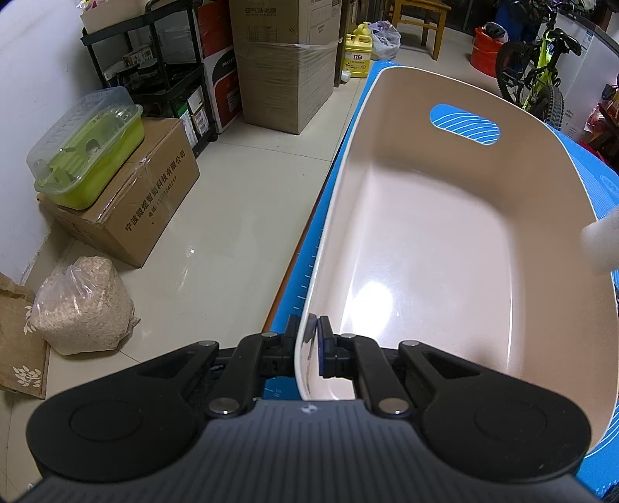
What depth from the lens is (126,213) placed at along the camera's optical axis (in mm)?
621

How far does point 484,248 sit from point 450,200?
0.066 meters

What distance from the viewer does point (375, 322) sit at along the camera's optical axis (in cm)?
22.0

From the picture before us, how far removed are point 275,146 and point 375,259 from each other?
857 mm

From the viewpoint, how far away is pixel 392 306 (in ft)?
0.746

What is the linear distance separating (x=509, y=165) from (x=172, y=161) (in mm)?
808

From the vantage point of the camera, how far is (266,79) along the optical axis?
848 mm

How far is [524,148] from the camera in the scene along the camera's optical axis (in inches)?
9.06

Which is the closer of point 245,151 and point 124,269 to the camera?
point 124,269

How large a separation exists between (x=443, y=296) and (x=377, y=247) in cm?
7.4

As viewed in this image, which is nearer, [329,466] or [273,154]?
[329,466]

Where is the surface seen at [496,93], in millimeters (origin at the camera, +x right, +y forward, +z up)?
(1216, 1374, 1049)

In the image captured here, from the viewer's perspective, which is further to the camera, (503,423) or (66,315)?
(66,315)

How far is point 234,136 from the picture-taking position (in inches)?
40.23

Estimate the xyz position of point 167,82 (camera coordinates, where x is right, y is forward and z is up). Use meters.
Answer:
(-0.425, 0.667, 0.509)

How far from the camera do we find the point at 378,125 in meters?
0.264

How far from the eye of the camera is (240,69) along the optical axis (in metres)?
0.841
